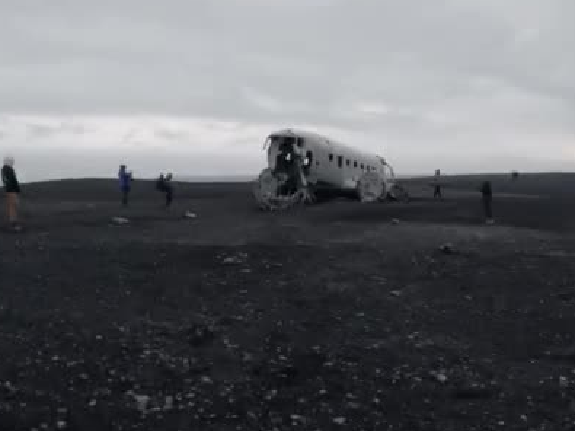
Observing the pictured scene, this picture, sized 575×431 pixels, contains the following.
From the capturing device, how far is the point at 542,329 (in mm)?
10507

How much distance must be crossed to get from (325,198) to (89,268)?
19400mm

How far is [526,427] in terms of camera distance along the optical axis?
707 cm

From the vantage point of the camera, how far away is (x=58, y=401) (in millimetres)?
7461

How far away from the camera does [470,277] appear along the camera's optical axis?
14142mm

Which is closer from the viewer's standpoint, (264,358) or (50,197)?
(264,358)

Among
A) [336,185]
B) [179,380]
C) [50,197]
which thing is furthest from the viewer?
[50,197]

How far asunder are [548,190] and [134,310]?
186 feet

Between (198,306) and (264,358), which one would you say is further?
(198,306)

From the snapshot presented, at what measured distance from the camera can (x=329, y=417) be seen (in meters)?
7.39

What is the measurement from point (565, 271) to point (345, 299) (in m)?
6.79

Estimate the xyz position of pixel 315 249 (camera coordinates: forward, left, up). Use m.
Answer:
(16.87, -0.86, -1.05)

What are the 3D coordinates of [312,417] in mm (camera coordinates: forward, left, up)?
(7380, -339, -2694)

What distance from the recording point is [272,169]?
92.7ft

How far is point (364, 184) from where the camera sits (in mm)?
31262

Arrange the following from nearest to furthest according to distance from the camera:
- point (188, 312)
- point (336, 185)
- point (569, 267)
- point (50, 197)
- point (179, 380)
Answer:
1. point (179, 380)
2. point (188, 312)
3. point (569, 267)
4. point (336, 185)
5. point (50, 197)

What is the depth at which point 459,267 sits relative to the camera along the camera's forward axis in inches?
597

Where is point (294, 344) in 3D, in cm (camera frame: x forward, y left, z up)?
(972, -14, -227)

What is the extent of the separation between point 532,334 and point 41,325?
897 centimetres

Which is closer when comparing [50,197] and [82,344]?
[82,344]

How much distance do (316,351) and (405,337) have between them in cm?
183

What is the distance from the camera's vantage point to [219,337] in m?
9.91

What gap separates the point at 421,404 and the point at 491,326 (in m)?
3.69
